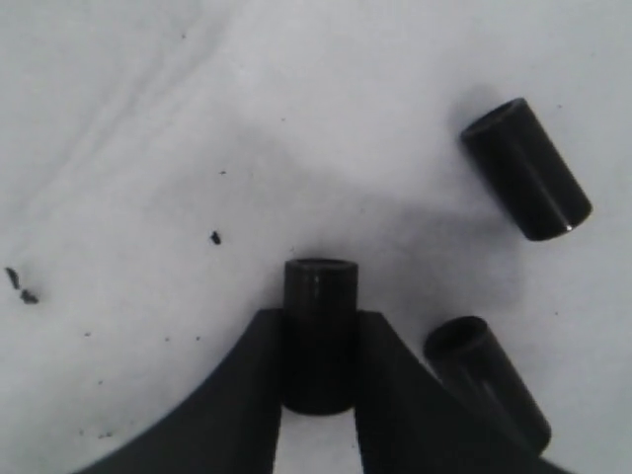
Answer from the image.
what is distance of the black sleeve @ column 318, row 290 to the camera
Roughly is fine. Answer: 11 centimeters
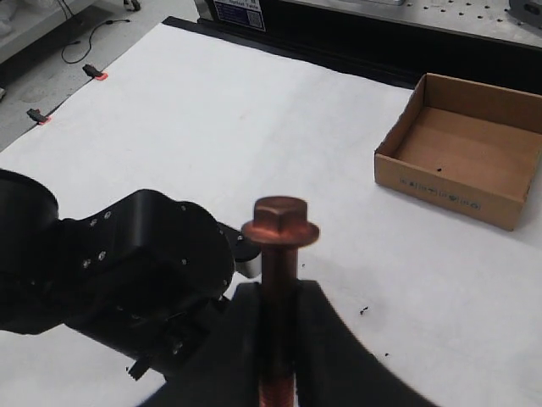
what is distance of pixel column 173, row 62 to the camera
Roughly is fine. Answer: 73 centimeters
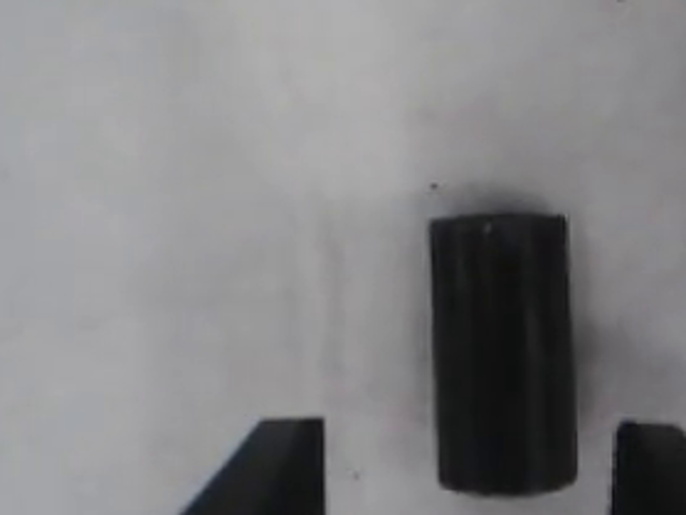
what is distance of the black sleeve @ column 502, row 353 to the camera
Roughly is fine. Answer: 15 centimeters
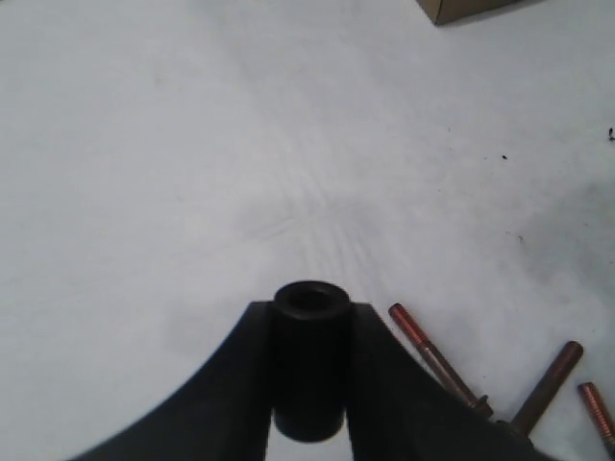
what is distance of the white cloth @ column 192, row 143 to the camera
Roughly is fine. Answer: 34 centimeters
